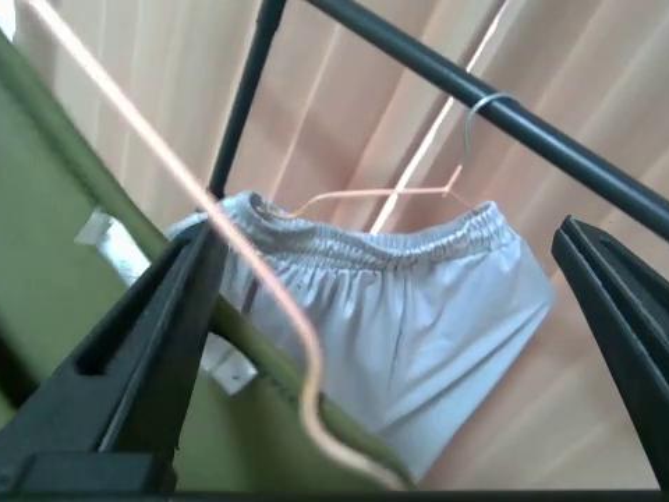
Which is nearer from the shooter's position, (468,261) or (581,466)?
(468,261)

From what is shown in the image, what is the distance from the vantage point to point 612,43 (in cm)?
40.4

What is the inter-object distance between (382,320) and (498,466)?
17.15 inches

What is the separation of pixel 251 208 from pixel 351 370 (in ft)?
0.70

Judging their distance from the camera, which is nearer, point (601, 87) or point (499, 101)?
point (499, 101)

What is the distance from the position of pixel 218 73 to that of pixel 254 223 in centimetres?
44.6

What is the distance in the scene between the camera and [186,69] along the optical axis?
2.438ft

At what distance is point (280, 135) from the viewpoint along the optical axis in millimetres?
685

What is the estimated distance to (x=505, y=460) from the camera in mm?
682

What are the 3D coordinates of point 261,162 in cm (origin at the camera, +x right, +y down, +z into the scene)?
(-11.5, -14.2, 73.2)

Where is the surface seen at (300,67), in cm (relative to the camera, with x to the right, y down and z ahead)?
(-4.5, -24.9, 61.6)

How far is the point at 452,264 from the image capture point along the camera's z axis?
402 millimetres

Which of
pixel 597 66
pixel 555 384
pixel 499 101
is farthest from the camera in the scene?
pixel 555 384

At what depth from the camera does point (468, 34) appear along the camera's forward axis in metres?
0.47

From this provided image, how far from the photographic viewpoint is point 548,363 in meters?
0.57

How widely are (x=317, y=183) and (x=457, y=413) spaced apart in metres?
0.38

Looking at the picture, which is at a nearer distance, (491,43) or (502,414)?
(491,43)

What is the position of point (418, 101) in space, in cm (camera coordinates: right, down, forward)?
(10.4, -18.3, 54.5)

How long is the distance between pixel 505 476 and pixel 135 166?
0.90 metres

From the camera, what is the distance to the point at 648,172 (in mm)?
423

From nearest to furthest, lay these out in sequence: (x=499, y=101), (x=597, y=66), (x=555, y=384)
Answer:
1. (x=499, y=101)
2. (x=597, y=66)
3. (x=555, y=384)

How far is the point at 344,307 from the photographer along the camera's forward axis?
41.1 cm

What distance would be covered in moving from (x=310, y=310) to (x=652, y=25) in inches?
15.59
